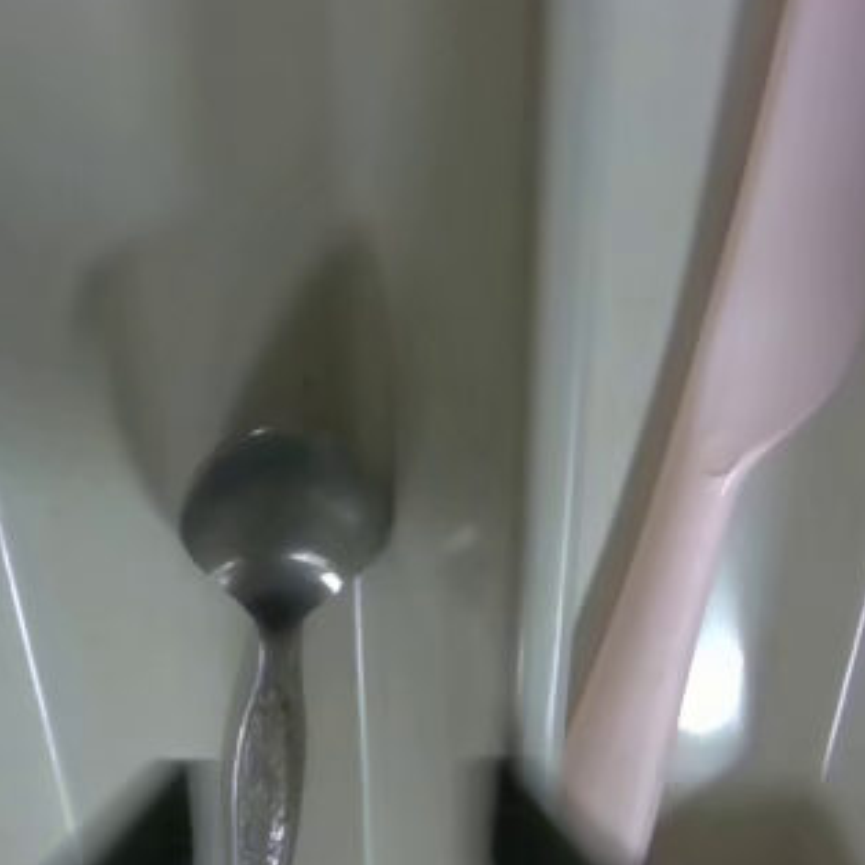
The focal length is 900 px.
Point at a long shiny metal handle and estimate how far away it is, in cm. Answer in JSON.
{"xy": [271, 728], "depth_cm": 14.7}
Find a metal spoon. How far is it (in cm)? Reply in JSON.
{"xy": [282, 511], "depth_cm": 12.1}
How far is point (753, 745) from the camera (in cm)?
16.0
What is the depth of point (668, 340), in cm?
12.4
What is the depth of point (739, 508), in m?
0.139
